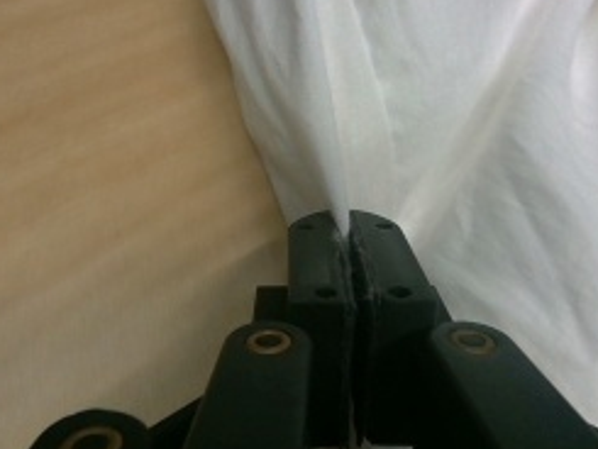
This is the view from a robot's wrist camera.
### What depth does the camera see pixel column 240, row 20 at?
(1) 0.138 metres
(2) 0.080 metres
(1)

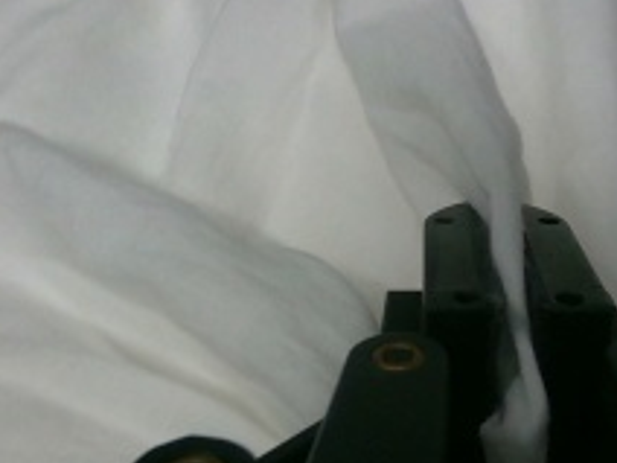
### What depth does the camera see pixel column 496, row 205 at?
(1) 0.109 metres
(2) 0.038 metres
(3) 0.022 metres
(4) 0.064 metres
(1)

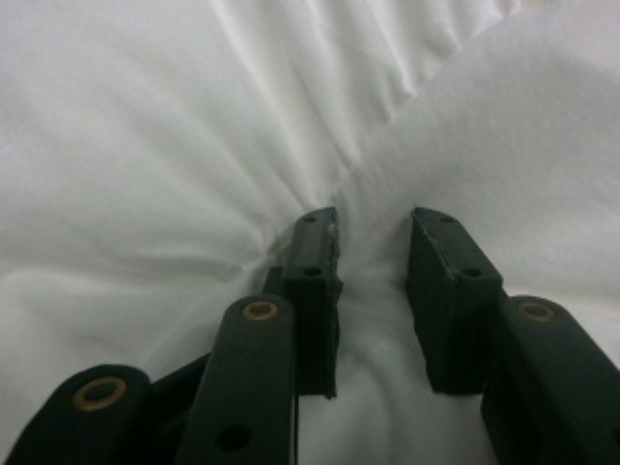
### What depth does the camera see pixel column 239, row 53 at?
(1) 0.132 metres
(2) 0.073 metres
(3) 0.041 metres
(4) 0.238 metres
(1)

